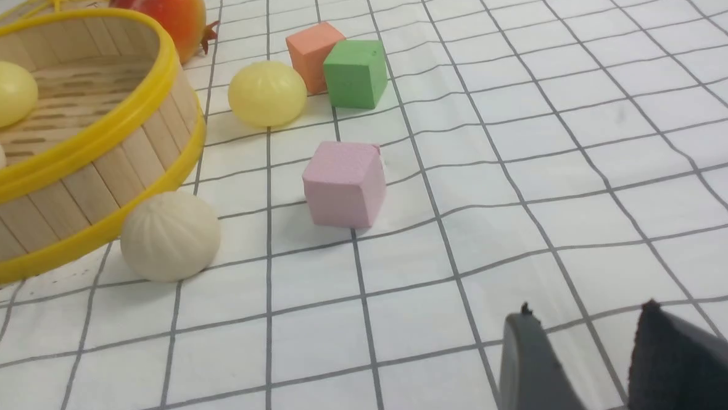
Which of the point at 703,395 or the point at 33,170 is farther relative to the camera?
the point at 33,170

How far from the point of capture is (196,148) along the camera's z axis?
0.400 meters

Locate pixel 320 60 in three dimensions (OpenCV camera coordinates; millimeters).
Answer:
(-33, -108, 423)

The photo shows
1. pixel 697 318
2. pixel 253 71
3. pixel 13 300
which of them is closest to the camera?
pixel 697 318

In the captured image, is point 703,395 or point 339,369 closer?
point 703,395

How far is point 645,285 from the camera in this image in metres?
0.264

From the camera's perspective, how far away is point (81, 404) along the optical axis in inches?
10.41

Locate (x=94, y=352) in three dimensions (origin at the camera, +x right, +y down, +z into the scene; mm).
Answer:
(-137, 75, 285)

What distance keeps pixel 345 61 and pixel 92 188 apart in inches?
7.31

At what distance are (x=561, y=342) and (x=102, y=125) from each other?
0.265 metres

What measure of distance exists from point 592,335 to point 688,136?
0.154 m

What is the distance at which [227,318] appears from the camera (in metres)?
0.295

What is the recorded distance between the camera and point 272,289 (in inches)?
11.98

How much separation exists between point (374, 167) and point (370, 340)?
10.0 centimetres

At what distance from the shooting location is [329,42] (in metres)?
0.420

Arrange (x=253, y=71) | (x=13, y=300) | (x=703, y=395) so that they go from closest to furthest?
(x=703, y=395) → (x=13, y=300) → (x=253, y=71)

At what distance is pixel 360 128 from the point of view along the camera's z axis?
0.400 metres

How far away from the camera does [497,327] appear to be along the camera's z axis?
10.33 inches

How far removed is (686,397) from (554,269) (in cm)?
19.7

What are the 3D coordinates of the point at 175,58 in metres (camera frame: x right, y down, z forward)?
(-0.124, -0.096, 0.372)

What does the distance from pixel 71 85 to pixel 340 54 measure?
0.211 meters

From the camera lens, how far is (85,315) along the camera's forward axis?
0.304 metres
